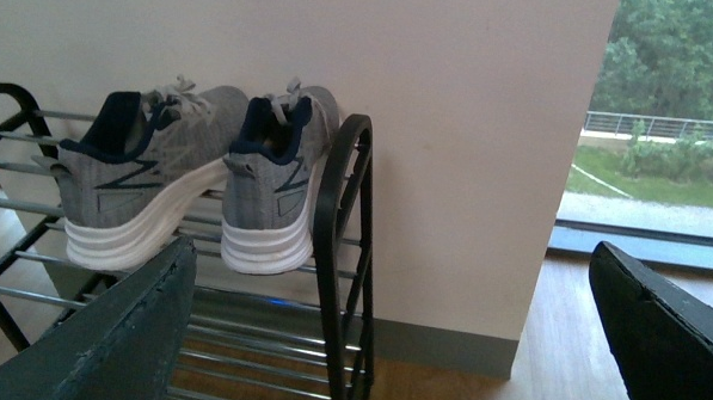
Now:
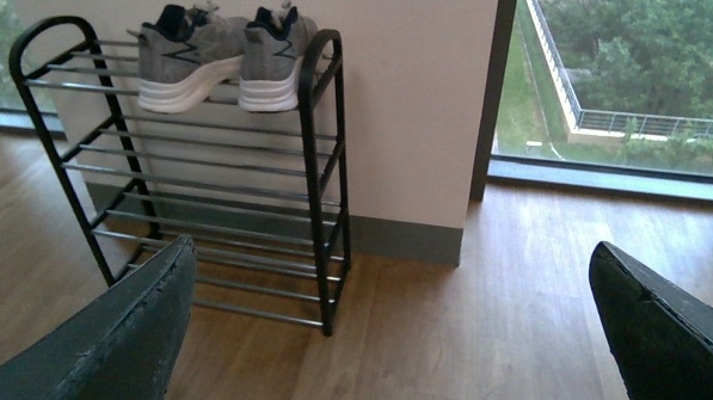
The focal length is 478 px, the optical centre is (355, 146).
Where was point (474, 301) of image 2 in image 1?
hidden
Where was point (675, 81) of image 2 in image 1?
[682, 82]
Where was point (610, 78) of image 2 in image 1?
[616, 78]
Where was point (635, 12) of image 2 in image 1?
[642, 12]
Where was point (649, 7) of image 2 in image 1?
[656, 7]
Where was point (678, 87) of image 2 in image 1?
[686, 88]
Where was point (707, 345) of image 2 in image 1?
on the gripper
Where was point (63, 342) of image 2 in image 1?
on the gripper
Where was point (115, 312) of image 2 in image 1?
on the gripper
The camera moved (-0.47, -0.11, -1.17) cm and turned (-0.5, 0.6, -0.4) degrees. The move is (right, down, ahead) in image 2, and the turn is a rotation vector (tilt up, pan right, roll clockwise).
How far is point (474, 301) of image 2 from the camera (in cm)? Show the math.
In image 1: hidden, so can't triangulate
Depth by eye ≈ 91.2 cm
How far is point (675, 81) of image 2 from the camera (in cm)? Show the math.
In image 1: (682, 82)
Lens distortion: small
Corrected for the turn = (682, 82) rotated by (0.5, -0.6, 0.4) degrees = (676, 80)
Disparity in x = 676 - 675 = 1 px, too small to triangulate
Depth by eye ≈ 109.8 cm
